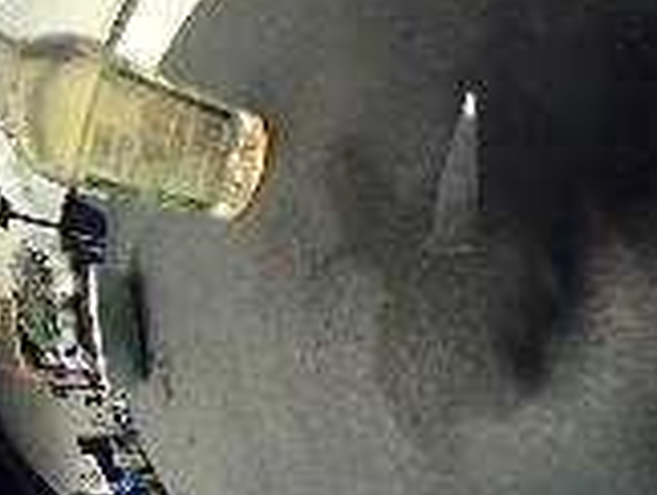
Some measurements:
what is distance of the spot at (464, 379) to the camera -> About 10.8 cm.
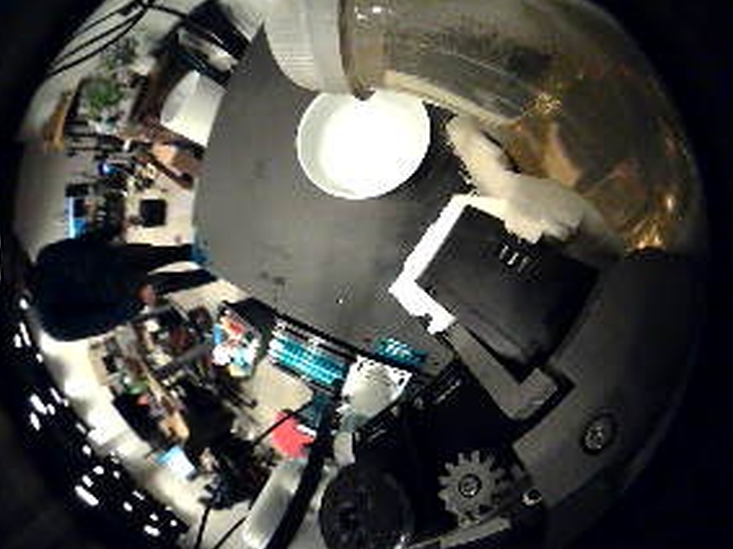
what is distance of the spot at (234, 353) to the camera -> About 124.8 cm.
